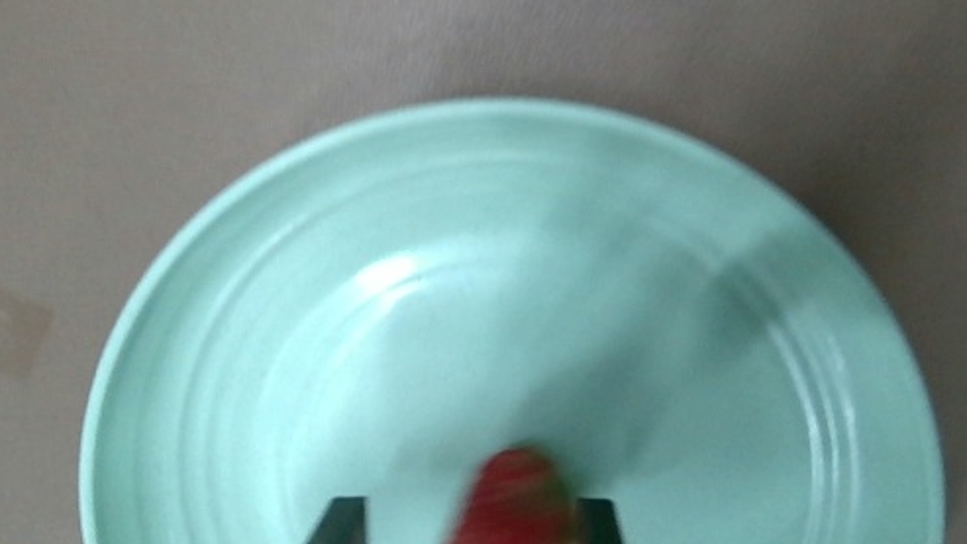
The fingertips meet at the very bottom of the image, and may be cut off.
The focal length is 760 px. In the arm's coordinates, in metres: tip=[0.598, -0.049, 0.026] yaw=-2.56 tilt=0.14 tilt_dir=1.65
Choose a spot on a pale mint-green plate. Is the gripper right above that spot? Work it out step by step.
Pale mint-green plate: at (440, 283)
Spot straight below the gripper: (480, 496)
Error right in the picture ≈ -0.009 m
Error up in the picture ≈ 0.049 m
Picture right, in the arm's axes = (cos(yaw), sin(yaw)) = (cos(-2.56), sin(-2.56)) = (-0.836, -0.549)
Picture up, in the arm's axes = (-sin(yaw), cos(yaw)) = (0.549, -0.836)
Move = error right × picture right + error up × picture up = -0.009 × (-0.836, -0.549) + 0.049 × (0.549, -0.836) = (0.034, -0.036) m
Target = tip + move = (0.598, -0.049) + (0.034, -0.036) = (0.632, -0.085) m
Length of the move = √(0.034² + (-0.036)²) = 0.050 m
Lined up (within 0.02 m)? 0.050 ≥ 0.02, so no
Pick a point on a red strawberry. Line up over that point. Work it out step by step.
Red strawberry: at (514, 537)
Spot straight below the gripper: (480, 496)
Error right in the picture ≈ 0.008 m
Error up in the picture ≈ -0.008 m
Picture right, in the arm's axes = (cos(yaw), sin(yaw)) = (cos(-2.56), sin(-2.56)) = (-0.836, -0.549)
Picture up, in the arm's axes = (-sin(yaw), cos(yaw)) = (0.549, -0.836)
Move = error right × picture right + error up × picture up = 0.008 × (-0.836, -0.549) + (-0.008) × (0.549, -0.836) = (-0.011, 0.002) m
Target = tip + move = (0.598, -0.049) + (-0.011, 0.002) = (0.587, -0.047) m
Length of the move = √((-0.011)² + 0.002²) = 0.011 m
Lined up to begin with (within 0.02 m)? 0.011 < 0.02, so yes
